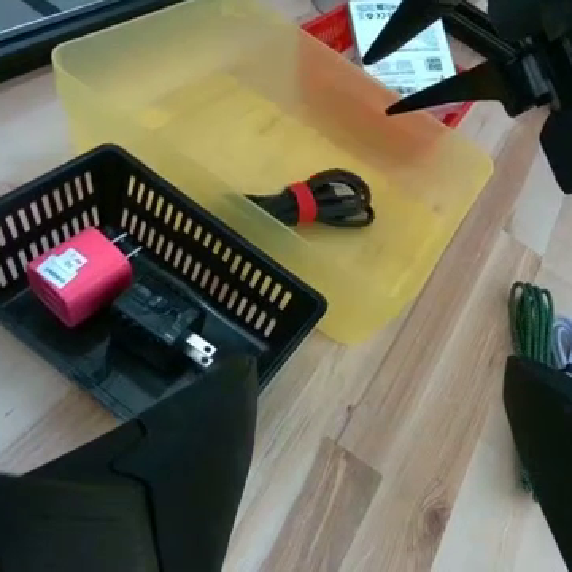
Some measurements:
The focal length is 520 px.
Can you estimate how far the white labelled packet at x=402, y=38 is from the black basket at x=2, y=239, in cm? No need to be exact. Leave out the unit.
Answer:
23
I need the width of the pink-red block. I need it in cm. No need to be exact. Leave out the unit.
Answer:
5
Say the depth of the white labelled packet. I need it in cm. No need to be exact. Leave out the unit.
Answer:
27
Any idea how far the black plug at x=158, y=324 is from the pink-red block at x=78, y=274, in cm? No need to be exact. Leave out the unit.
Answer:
5
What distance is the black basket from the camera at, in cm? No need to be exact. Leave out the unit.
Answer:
25
